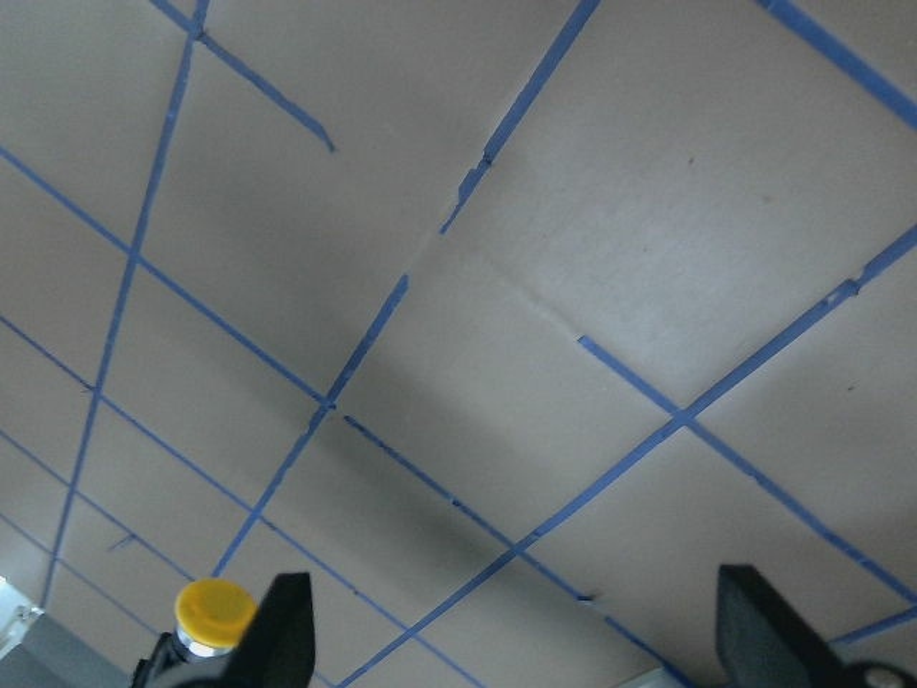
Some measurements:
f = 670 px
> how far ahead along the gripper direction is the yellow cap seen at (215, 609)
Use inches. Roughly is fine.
9 inches in the pointing direction.
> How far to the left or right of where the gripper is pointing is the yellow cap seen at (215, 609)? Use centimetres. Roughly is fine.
About 16 centimetres to the left.
